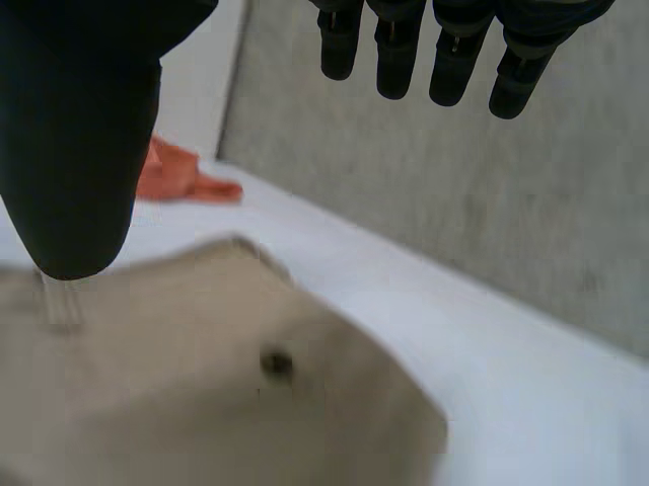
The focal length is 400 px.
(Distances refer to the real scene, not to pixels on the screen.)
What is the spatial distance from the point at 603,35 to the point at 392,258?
400 mm

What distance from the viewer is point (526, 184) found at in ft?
1.893

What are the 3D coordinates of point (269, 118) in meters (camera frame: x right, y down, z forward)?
(-0.111, -0.259, 0.855)

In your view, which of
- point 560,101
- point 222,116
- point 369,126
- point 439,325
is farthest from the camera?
point 222,116

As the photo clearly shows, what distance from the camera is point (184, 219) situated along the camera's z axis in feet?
1.718

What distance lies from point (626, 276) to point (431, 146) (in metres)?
0.327

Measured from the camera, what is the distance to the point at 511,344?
0.449m

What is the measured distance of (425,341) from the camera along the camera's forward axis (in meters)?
0.395

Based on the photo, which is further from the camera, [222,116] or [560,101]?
[222,116]

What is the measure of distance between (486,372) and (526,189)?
0.318 m

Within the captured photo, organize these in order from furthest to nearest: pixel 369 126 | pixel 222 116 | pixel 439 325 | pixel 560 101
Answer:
pixel 222 116
pixel 369 126
pixel 560 101
pixel 439 325

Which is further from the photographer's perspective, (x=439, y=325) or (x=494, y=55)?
(x=494, y=55)

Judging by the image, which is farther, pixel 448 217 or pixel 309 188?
pixel 309 188

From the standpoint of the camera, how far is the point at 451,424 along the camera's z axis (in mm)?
290

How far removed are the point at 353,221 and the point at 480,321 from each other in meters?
0.331

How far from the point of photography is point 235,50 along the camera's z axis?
86.8 cm

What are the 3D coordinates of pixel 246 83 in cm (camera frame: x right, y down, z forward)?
(-16.4, -34.6, 88.2)

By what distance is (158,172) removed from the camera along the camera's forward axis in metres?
0.567

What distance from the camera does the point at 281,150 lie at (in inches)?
33.25

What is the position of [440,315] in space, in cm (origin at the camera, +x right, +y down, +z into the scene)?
(14.0, 8.9, 46.6)

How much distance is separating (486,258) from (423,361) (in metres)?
0.320

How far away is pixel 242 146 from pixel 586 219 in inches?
26.83

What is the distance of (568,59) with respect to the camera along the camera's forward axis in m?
0.530
